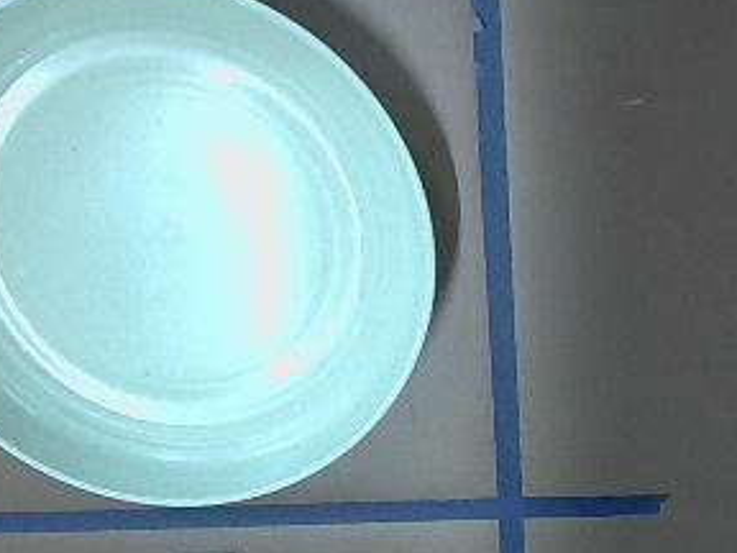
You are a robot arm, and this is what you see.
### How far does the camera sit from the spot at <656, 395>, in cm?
Roughly 44.8 cm.

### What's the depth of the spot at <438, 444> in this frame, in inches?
Roughly 18.4 in.

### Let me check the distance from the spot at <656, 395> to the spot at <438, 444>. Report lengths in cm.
Roughly 8.7 cm.

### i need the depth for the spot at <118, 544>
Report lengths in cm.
Roughly 50.5 cm.

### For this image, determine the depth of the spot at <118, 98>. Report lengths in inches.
Roughly 16.9 in.

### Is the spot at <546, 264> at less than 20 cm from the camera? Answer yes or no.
No.

